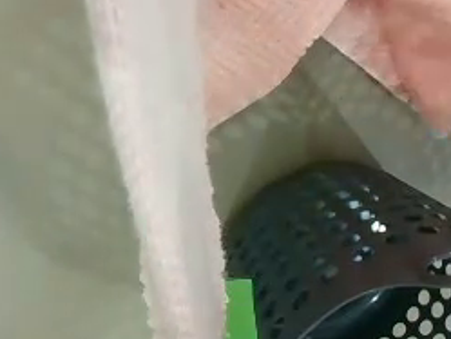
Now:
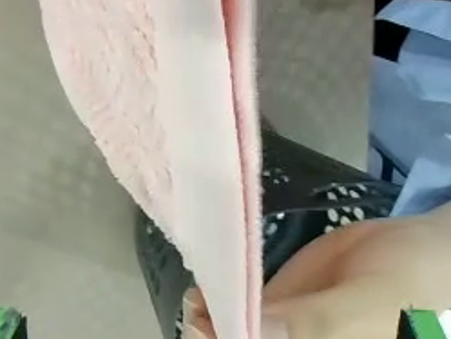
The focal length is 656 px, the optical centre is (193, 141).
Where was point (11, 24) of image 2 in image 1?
[81, 33]
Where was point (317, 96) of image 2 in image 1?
[428, 122]
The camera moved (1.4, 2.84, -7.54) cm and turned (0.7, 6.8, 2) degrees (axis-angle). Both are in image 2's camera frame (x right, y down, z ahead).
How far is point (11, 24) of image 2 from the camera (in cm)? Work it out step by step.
Match in image 1: (81, 33)
Lens distortion: too large to triangulate
Depth ≈ 52.4 cm
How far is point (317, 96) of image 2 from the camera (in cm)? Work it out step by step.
Match in image 1: (428, 122)
Lens distortion: too large to triangulate
Depth ≈ 64.7 cm
